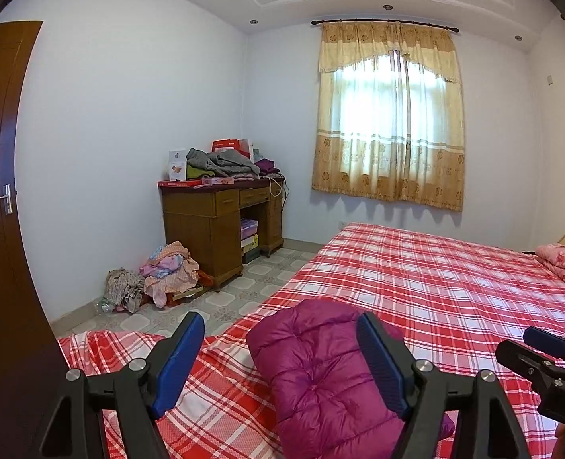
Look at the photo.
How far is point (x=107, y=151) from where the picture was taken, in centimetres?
131.9 cm
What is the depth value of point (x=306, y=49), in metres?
2.176 m
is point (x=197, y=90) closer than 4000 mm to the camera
yes
